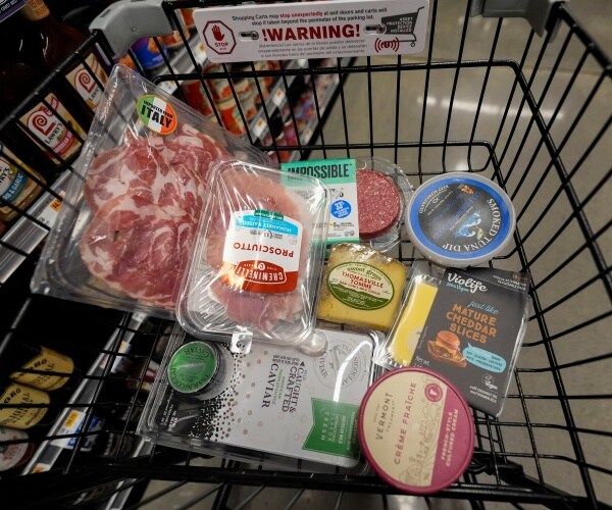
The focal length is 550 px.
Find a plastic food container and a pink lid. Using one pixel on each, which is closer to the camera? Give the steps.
Plastic food container: at (134, 200), depth ≈ 49.5 cm
Pink lid: at (416, 430), depth ≈ 42.6 cm
Comparison: 42.6 < 49.5
Answer: pink lid
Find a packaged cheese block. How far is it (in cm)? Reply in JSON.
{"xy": [361, 288], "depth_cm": 52.7}
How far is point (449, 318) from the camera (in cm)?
50.3
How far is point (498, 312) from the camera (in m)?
0.503
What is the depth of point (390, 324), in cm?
51.8
